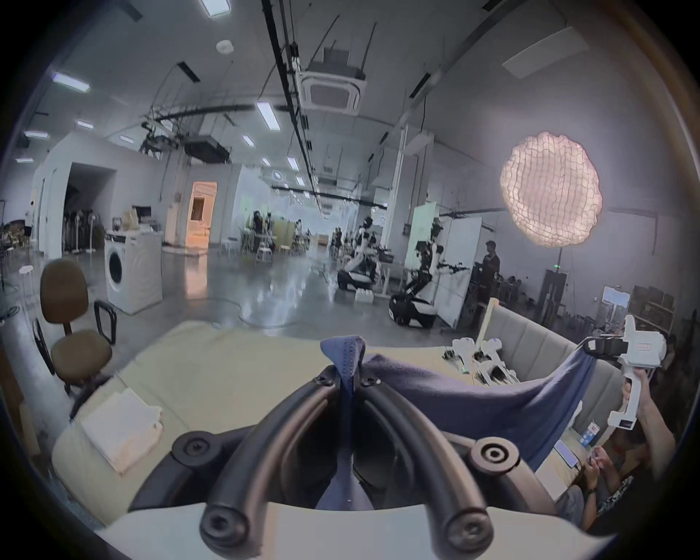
Checking the point at <408, 311> against the point at <491, 143>, the one with less depth is the point at <408, 311>.
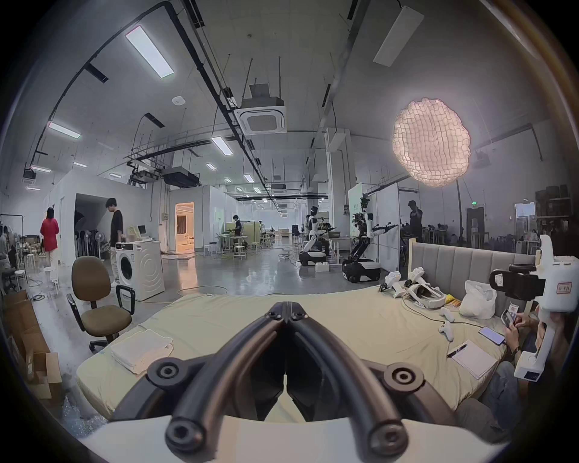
Checking the point at <280, 146> against the point at <177, 140>, the one with less depth is the point at <177, 140>.
